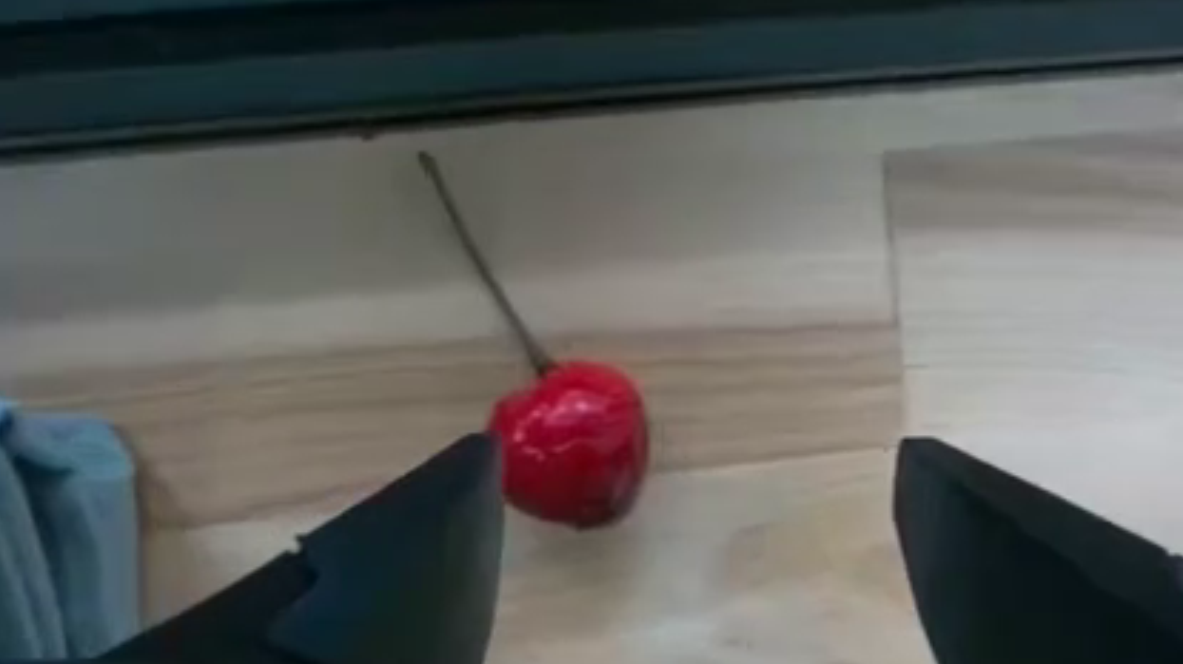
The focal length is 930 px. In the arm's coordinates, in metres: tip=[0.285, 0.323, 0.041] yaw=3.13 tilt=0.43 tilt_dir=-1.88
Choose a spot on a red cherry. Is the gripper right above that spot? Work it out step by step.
Red cherry: at (568, 445)
Going straight down, the gripper lands at: (663, 455)
Offset right in the image ≈ -0.016 m
Offset up in the image ≈ 0.003 m
Image right, in the arm's axes = (cos(yaw), sin(yaw)) = (cos(3.13), sin(3.13)) = (-1.000, 0.012)
Image up, in the arm's axes = (-sin(yaw), cos(yaw)) = (-0.012, -1.000)
Move = offset right × image right + offset up × image up = -0.016 × (-1.000, 0.012) + 0.003 × (-0.012, -1.000) = (0.016, -0.003) m
Target = tip + move = (0.285, 0.323) + (0.016, -0.003) = (0.301, 0.320) m
Length of the move = √(0.016² + (-0.003)²) = 0.016 m
Lined up (within 0.02 m)? 0.016 < 0.02, so yes
